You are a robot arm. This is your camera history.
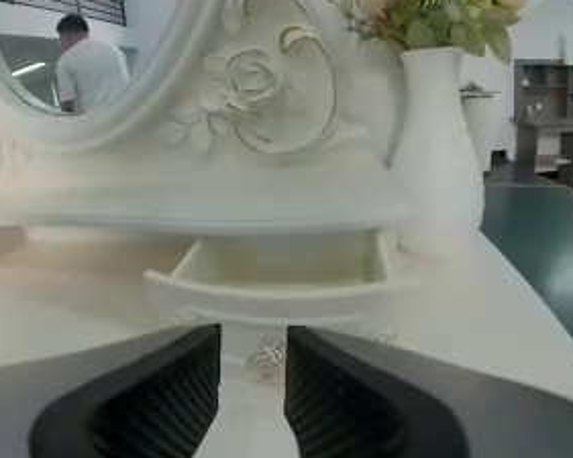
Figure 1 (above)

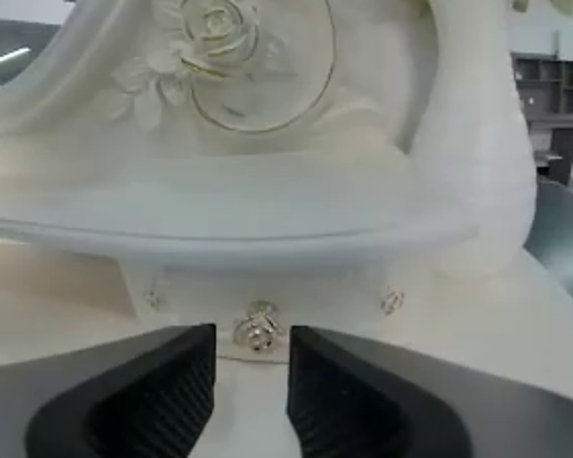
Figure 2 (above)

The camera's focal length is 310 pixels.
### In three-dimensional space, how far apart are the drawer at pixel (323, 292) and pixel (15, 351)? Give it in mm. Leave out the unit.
246

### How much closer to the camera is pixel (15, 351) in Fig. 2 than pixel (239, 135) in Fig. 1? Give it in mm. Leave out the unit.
163

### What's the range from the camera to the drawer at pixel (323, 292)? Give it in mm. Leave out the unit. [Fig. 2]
179

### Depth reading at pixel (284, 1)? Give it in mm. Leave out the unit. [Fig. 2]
200

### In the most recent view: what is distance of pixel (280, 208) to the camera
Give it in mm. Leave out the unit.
166

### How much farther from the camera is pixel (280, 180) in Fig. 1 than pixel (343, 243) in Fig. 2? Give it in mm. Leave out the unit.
200

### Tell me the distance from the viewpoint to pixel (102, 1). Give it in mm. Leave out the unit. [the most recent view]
191

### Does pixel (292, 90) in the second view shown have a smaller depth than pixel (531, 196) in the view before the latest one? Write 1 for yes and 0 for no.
1

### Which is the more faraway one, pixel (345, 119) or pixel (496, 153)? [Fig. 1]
pixel (496, 153)

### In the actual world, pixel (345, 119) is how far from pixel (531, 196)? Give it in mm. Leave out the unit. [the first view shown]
3172

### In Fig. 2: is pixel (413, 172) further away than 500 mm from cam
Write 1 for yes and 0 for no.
0

